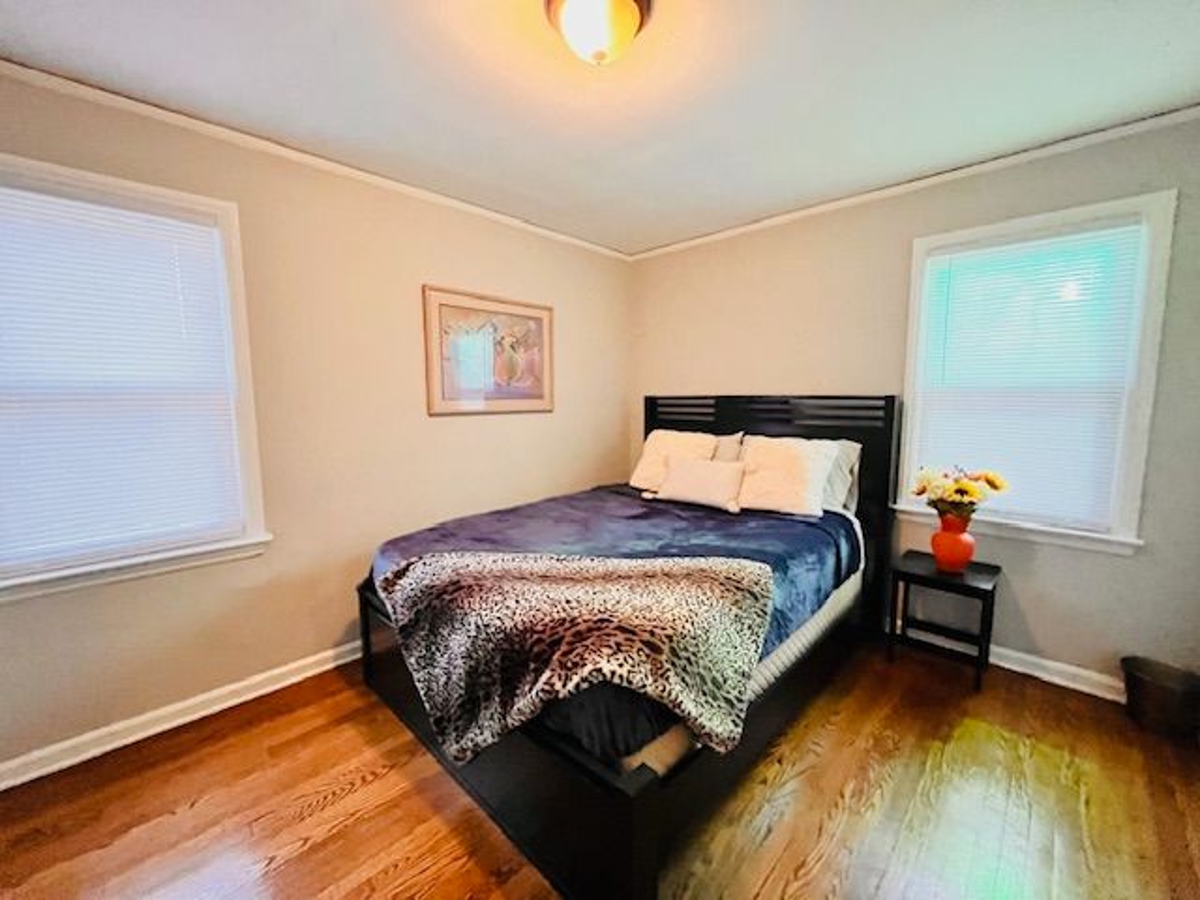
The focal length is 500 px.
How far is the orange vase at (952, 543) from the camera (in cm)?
234.0
